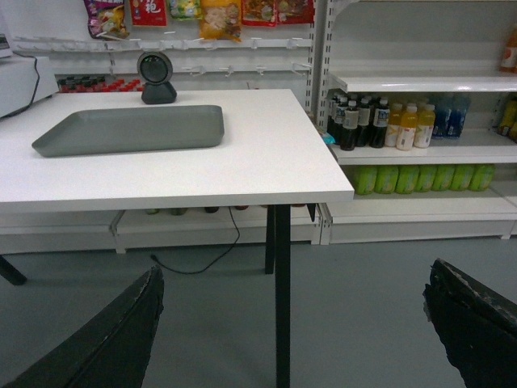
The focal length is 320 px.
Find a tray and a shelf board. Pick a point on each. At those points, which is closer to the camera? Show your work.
Tray: at (74, 135), depth ≈ 70.4 cm
Shelf board: at (456, 151), depth ≈ 144.9 cm
Comparison: 70.4 < 144.9
Closer to the camera: tray
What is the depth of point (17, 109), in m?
0.838
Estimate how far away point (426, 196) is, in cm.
163.3
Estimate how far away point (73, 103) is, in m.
0.955
